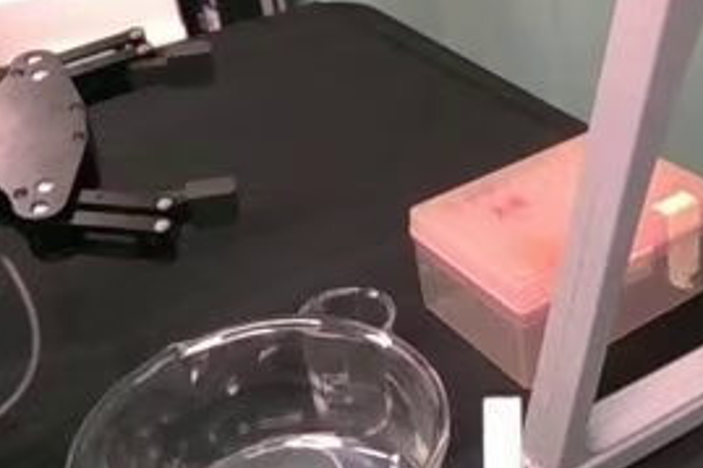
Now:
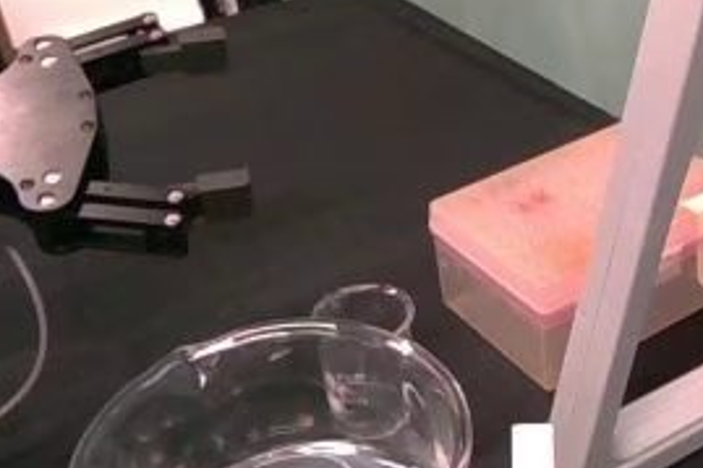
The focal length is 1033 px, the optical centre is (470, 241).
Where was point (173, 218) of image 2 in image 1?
[163, 224]
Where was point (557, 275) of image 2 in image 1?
[534, 276]
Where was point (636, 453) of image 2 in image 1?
[610, 445]
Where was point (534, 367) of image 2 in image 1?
[512, 366]
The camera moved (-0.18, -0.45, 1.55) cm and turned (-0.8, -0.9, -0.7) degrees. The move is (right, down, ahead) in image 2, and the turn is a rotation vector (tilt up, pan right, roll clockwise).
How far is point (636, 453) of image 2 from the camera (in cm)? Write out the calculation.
In image 1: (610, 445)
Lens distortion: small
Without the rotation = (610, 445) rotated by (0.8, 0.9, 0.7) degrees = (624, 432)
Disparity in y = 432 - 453 = -21 px
Pixels from centre = 432 - 241 = 191 px
Depth = (focal length * move down - pixels from centre * move ahead) / disparity = (1033 * (-0.45) - 191 * 1.55) / (-21) = (-464.85 - 296.05) / (-21) = -760.9 / (-21) = 36.2 cm
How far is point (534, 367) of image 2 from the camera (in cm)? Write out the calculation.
In image 1: (512, 366)
Lens distortion: small
Without the rotation = (512, 366) rotated by (0.8, 0.9, 0.7) degrees = (527, 352)
Disparity in y = 352 - 367 = -15 px
Pixels from centre = 352 - 241 = 111 px
Depth = (focal length * move down - pixels from centre * move ahead) / disparity = (1033 * (-0.45) - 111 * 1.55) / (-15) = (-464.85 - 172.05) / (-15) = -636.9 / (-15) = 42.5 cm
